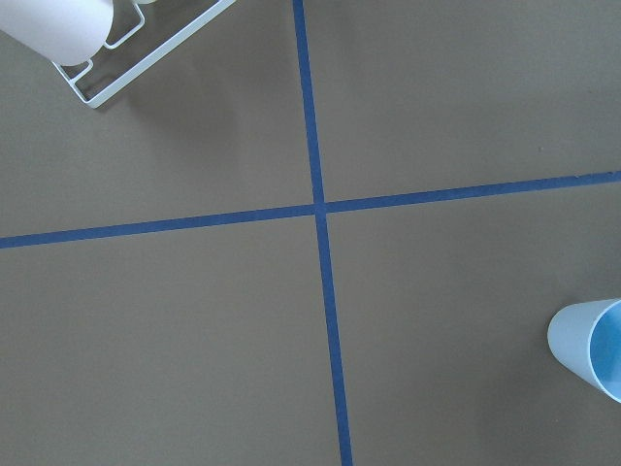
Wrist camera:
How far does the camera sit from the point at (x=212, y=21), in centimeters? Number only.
42.9
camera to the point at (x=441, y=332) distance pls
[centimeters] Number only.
40.1
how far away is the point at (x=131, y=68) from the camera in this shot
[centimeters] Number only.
42.3
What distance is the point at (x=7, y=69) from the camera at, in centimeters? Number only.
43.4
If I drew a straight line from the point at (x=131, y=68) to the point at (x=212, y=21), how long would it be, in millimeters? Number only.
89
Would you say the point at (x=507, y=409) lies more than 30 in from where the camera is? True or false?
false
